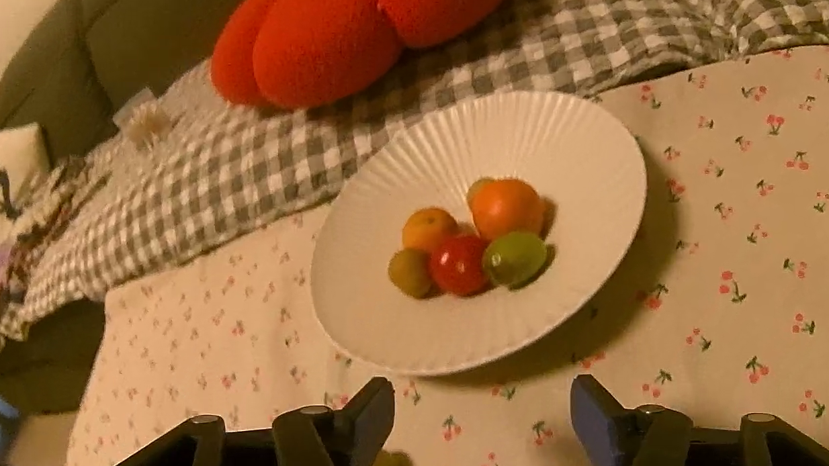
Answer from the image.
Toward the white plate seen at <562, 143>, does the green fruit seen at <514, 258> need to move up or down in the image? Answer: up
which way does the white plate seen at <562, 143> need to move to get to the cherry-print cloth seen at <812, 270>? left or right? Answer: right
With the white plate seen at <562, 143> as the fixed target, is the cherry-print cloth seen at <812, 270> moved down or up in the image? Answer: up
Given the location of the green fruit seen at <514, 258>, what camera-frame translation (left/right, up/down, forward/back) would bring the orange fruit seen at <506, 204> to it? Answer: right: 3 mm / down: 31 mm / back: 20 mm
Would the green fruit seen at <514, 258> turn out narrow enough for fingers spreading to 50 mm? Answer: yes
